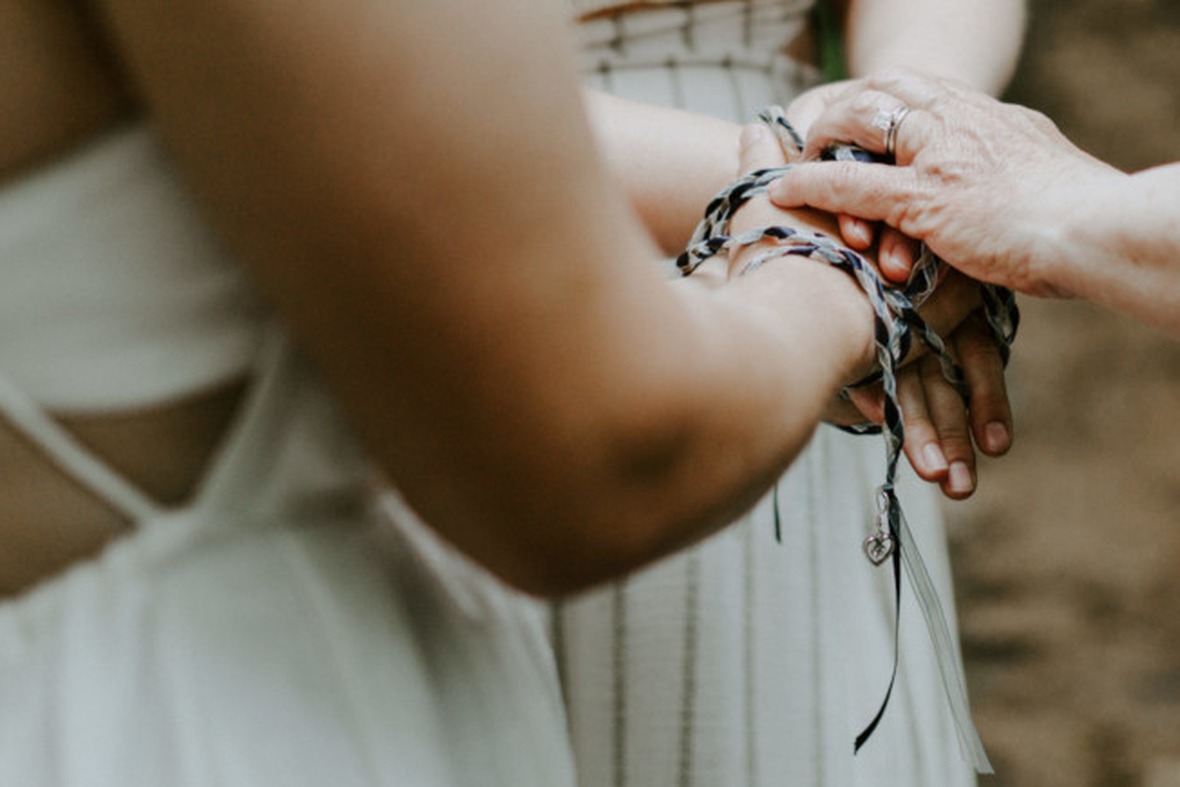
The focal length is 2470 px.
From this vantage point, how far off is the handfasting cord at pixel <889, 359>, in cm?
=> 122.7 centimetres
